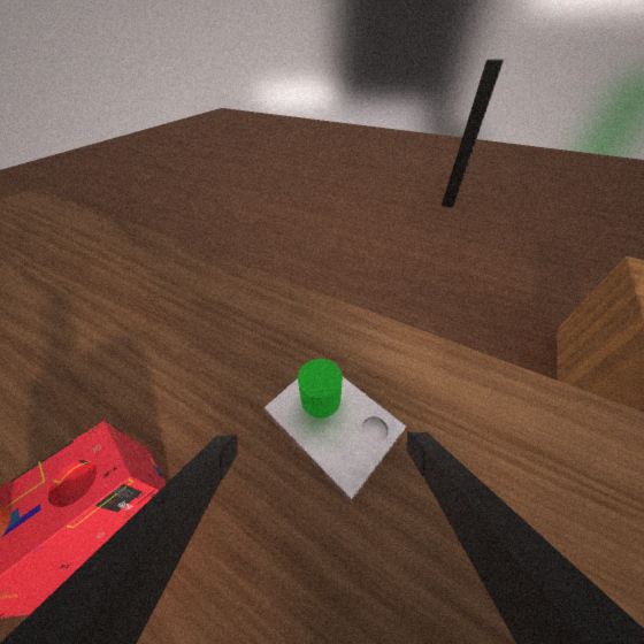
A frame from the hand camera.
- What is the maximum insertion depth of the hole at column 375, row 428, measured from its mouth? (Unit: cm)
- about 0.5 centimetres
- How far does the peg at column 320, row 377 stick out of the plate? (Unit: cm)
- about 2.8 centimetres
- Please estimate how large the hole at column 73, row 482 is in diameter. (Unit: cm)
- about 1.9 centimetres
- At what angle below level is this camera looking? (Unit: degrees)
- about 48 degrees
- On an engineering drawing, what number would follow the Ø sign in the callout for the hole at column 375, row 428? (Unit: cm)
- about 1.6 centimetres
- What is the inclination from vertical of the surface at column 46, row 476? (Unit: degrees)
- about 89 degrees
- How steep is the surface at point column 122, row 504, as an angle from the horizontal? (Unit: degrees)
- about 90 degrees
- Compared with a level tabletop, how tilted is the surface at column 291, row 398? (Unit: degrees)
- about 0 degrees
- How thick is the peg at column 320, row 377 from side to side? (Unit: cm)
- about 2.8 centimetres
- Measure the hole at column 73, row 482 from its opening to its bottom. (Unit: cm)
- about 0.6 centimetres
